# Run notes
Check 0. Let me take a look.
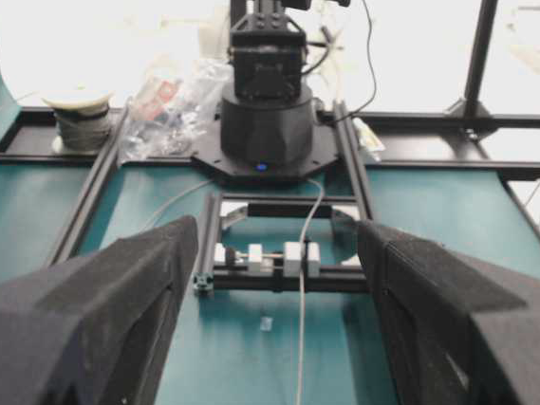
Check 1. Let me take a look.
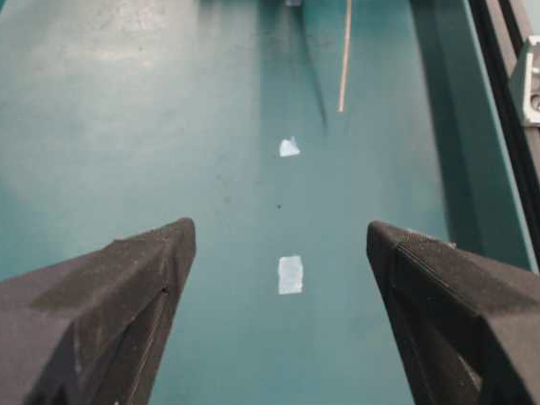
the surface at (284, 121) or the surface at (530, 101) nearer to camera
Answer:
The surface at (530, 101) is in front.
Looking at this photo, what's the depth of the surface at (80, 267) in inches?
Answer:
Estimated at 4.9 inches.
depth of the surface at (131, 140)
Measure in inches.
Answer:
About 11.9 inches.
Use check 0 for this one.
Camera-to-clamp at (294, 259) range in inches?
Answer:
I'd estimate 22.0 inches.
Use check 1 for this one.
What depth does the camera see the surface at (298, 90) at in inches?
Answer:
12.8 inches, roughly.
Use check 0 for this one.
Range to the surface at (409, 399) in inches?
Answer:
The depth is 5.0 inches.
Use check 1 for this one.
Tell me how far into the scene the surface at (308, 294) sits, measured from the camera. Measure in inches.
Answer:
The depth is 9.9 inches.
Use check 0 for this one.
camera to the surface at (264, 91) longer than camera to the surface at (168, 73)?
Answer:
No.
